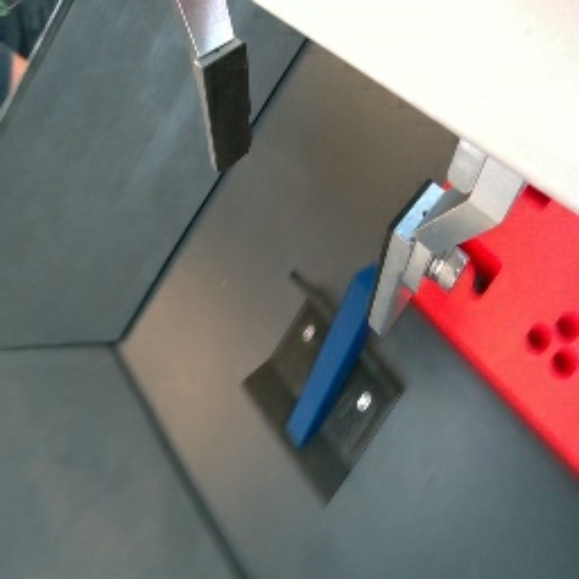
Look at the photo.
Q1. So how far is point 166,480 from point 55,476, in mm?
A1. about 116 millimetres

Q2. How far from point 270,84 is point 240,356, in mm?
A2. about 247 millimetres

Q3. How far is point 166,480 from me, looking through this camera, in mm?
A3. about 400 millimetres

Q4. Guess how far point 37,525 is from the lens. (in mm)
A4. about 353 millimetres

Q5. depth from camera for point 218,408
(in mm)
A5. about 408 millimetres

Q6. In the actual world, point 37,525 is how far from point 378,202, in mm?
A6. about 429 millimetres

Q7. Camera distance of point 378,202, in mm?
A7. about 372 millimetres

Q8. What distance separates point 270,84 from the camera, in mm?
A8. about 427 millimetres

